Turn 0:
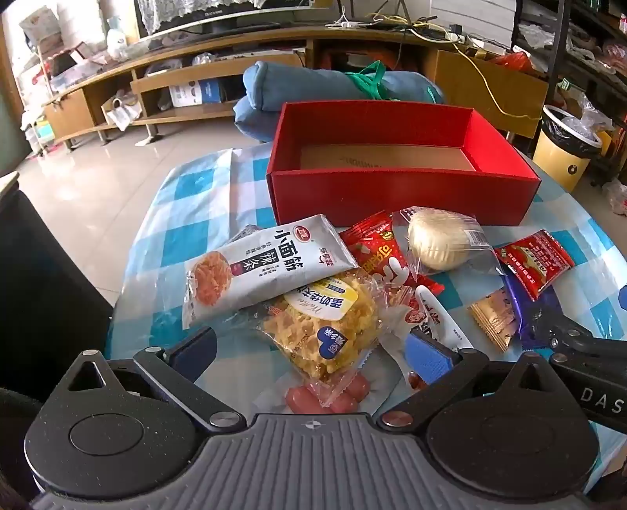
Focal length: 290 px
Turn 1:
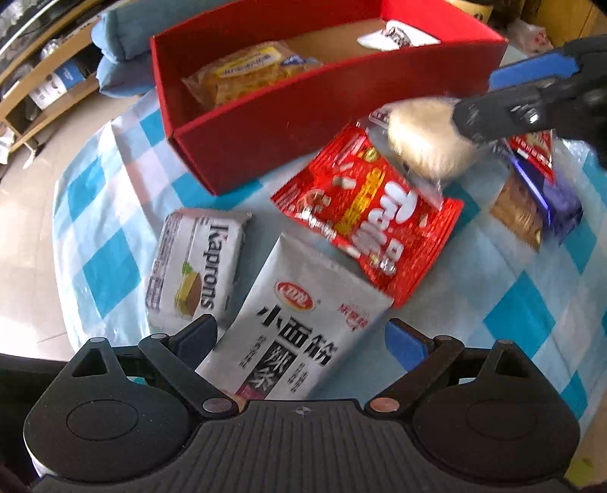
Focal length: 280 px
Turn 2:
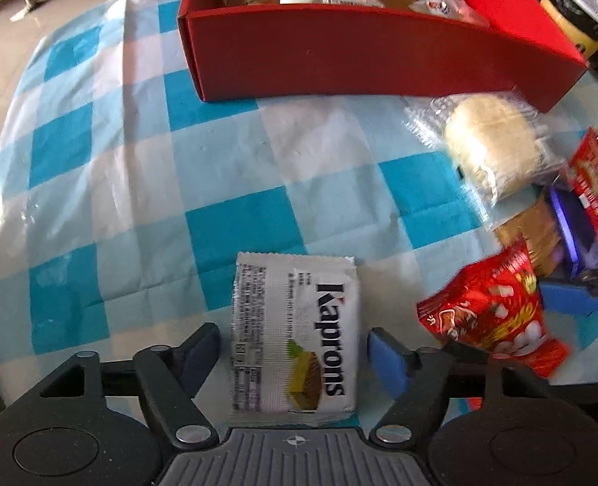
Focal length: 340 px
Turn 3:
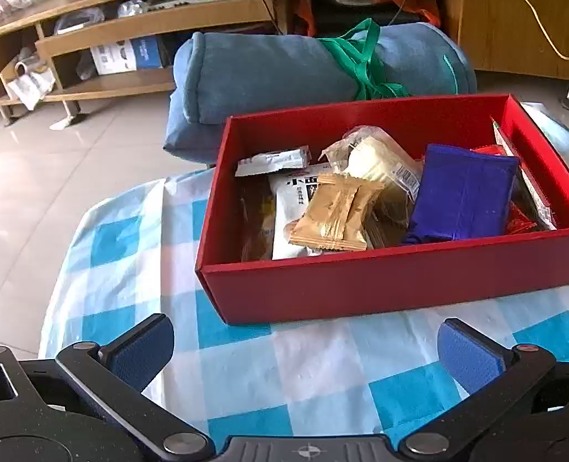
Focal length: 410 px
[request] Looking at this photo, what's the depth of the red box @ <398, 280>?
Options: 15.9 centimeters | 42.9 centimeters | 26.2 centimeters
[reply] 26.2 centimeters
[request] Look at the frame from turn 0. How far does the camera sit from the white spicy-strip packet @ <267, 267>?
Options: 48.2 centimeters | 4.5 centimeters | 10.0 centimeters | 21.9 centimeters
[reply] 21.9 centimeters
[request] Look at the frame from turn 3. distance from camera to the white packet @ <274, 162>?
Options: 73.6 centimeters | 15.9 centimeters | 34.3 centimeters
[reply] 34.3 centimeters
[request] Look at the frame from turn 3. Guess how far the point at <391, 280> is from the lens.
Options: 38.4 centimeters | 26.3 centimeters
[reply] 26.3 centimeters
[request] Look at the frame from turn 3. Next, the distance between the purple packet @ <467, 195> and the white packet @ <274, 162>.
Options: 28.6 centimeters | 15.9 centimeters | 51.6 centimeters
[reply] 15.9 centimeters
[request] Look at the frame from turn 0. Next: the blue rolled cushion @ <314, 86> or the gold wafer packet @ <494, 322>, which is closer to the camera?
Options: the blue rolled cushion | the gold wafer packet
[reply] the gold wafer packet
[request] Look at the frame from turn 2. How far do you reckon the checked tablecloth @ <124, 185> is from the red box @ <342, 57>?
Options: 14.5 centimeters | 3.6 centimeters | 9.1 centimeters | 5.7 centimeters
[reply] 14.5 centimeters
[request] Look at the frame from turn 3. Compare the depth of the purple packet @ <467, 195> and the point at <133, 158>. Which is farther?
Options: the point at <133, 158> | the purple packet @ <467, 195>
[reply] the point at <133, 158>
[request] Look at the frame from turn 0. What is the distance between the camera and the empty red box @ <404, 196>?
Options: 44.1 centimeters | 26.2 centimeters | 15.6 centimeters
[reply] 26.2 centimeters
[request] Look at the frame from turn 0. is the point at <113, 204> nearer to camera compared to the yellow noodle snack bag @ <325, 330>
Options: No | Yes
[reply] No
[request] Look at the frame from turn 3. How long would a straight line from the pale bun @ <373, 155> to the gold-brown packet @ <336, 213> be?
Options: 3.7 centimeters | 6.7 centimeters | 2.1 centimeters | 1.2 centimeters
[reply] 6.7 centimeters
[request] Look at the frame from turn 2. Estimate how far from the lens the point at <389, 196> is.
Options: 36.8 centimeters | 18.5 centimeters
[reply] 18.5 centimeters
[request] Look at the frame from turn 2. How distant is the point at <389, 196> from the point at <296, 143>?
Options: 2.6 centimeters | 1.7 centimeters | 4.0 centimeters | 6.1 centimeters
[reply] 6.1 centimeters
